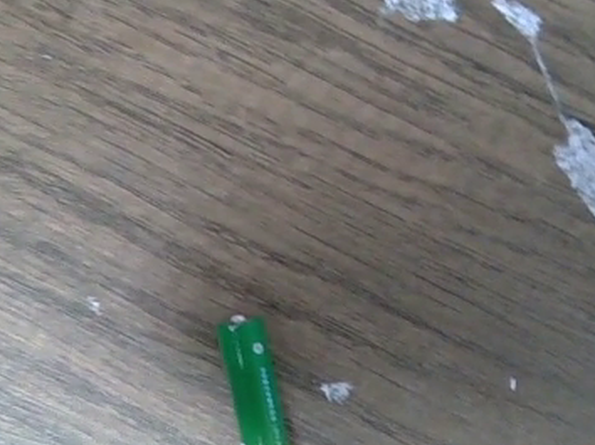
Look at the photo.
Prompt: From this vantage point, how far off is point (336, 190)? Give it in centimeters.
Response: 15 cm

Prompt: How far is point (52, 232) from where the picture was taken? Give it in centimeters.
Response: 14 cm

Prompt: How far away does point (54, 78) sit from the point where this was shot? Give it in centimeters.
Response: 14 cm

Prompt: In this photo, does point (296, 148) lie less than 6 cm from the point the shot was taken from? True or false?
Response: False

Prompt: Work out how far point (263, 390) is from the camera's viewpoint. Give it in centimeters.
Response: 14 cm

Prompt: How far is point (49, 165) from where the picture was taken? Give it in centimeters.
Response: 14 cm

